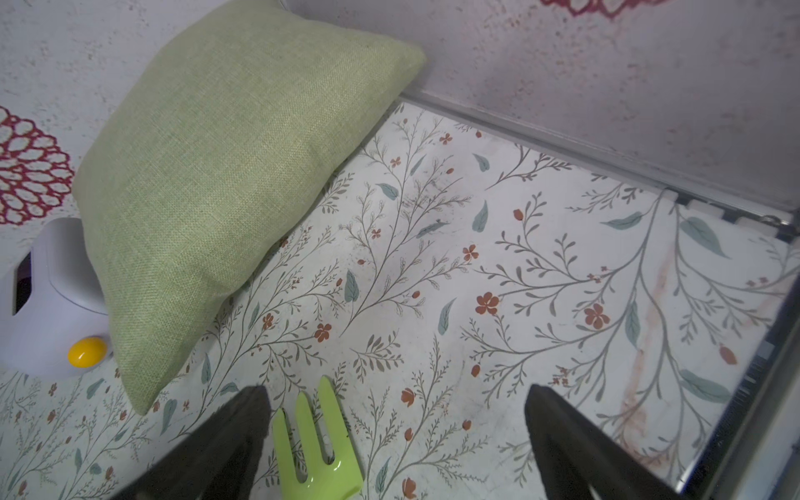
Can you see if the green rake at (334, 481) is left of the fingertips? Yes
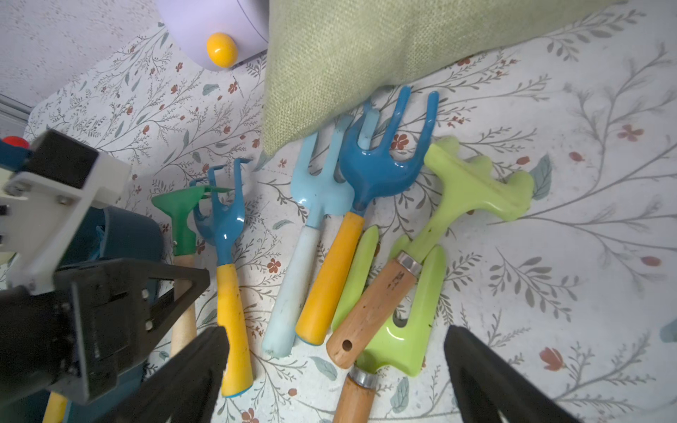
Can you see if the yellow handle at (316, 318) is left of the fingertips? Yes
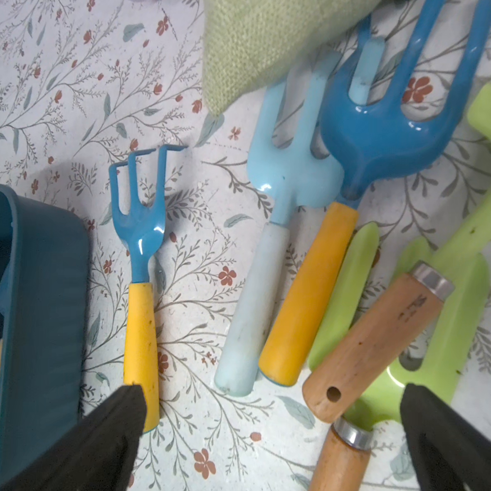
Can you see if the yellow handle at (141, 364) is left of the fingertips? Yes
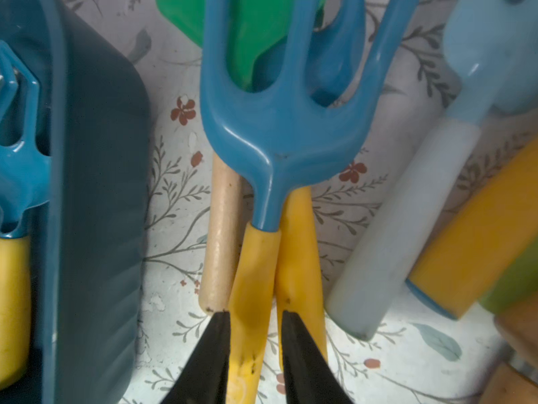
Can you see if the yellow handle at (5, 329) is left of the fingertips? Yes
